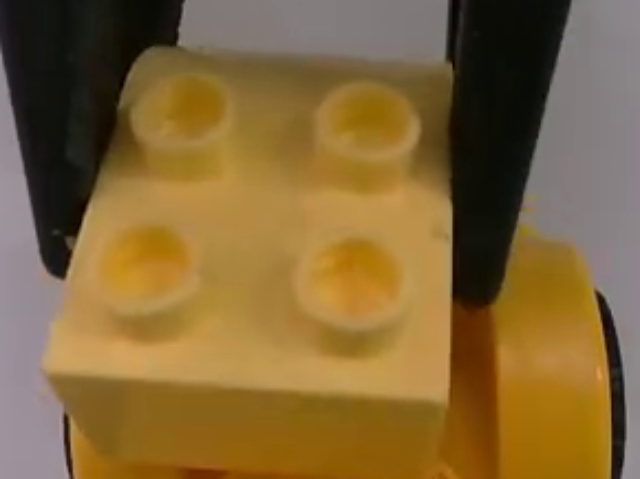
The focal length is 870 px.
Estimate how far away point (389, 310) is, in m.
0.066
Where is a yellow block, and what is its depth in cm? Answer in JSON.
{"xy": [252, 325], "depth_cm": 6.8}
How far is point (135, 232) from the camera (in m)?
0.071
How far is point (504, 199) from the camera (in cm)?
7.4
